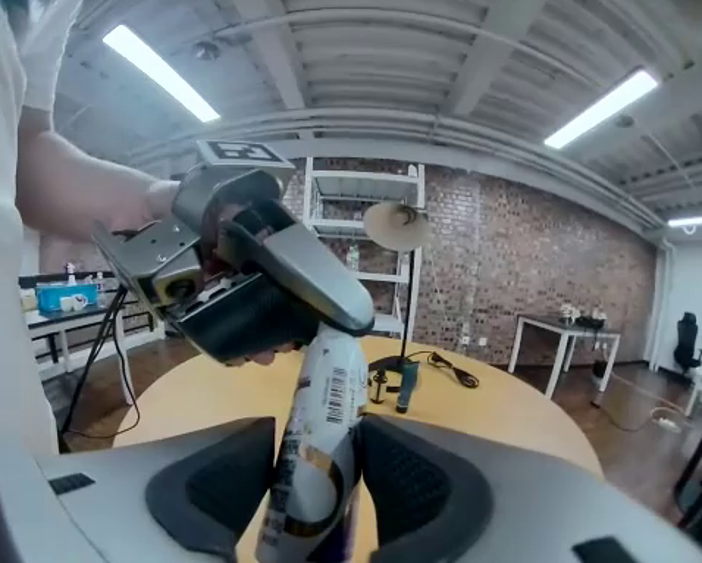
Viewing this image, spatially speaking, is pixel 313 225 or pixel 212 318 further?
pixel 313 225

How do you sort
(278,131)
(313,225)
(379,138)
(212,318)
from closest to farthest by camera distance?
(212,318)
(313,225)
(278,131)
(379,138)

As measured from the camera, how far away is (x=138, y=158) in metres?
1.994

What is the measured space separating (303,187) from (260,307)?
2680 millimetres

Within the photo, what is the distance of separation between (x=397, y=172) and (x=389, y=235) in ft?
7.601

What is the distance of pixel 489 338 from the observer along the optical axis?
8.170 feet

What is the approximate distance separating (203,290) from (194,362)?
560 mm

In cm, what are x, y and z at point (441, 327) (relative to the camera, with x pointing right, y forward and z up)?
(106.8, 250.1, -51.5)

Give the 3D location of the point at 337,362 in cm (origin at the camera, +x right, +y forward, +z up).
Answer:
(-0.7, 10.7, -4.1)

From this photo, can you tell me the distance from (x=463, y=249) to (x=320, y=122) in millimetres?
2066

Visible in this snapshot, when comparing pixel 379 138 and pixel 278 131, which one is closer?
pixel 278 131

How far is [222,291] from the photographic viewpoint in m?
0.125

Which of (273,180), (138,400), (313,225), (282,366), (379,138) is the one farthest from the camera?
(379,138)

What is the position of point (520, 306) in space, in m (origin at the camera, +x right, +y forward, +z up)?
(2.156, 2.486, -0.264)

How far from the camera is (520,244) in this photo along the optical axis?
2485mm

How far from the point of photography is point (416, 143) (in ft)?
8.105

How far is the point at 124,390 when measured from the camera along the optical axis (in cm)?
98.7

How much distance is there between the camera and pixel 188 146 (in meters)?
2.012

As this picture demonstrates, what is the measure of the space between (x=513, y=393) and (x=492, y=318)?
7.820ft

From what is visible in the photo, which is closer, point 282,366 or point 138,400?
point 138,400

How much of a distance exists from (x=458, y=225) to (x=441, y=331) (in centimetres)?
124.5

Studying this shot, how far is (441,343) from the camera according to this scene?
2500 mm

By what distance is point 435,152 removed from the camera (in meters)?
2.472
